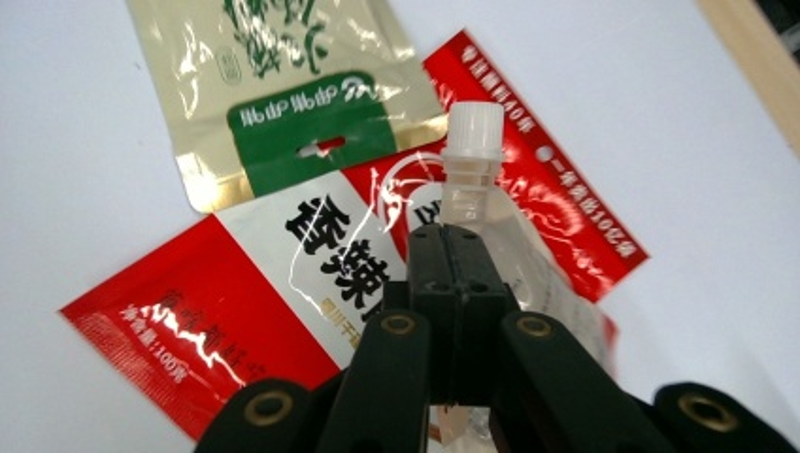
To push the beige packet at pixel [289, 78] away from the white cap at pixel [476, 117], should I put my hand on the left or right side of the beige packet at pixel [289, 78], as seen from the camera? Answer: right
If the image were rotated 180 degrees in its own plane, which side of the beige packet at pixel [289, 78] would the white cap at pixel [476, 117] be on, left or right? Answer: left
